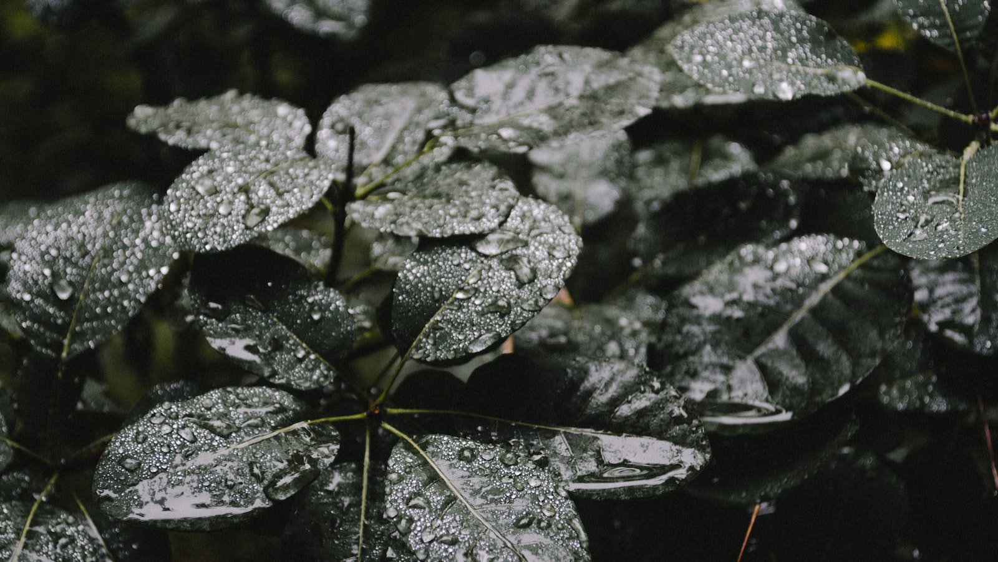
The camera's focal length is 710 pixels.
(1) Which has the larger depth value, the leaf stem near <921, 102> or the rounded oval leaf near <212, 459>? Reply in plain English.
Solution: Checking the leaf stem near <921, 102> against the rounded oval leaf near <212, 459>, the farther from the camera turns out to be the leaf stem.
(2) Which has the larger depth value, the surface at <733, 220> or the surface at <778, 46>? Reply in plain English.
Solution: Checking the surface at <733, 220> against the surface at <778, 46>, the farther from the camera turns out to be the surface at <733, 220>.
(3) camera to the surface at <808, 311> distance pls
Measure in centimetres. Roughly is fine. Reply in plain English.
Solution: The distance from the camera to the surface at <808, 311> comes out to 18 centimeters.
